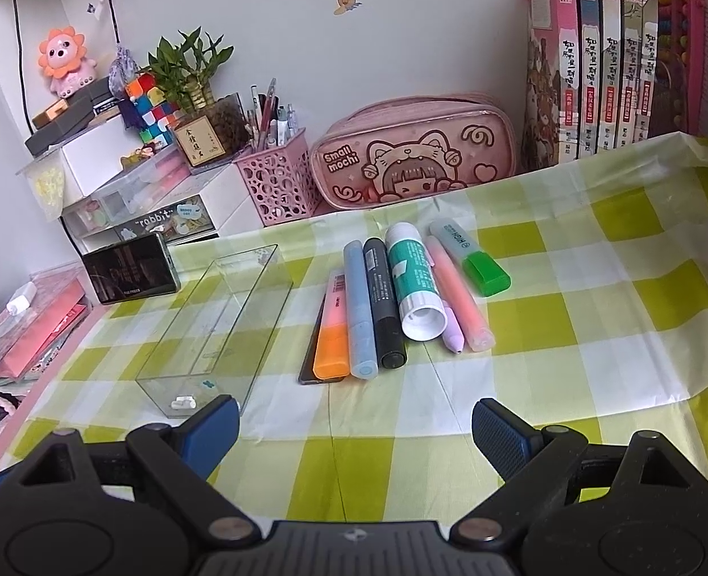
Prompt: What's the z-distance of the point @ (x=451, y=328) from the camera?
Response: 270 millimetres.

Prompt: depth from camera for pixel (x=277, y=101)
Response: 490 millimetres, roughly.

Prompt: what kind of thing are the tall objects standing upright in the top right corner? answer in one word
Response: books

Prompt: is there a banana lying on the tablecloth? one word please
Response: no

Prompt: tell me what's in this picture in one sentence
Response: a gripper reaches over a table with a green and white checked cloth, where a clear empty box sits next to a row of markers and a glue stick, with a pink pencil case, books and a plant in the background.

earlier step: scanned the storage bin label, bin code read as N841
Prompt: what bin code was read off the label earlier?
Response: it was N841

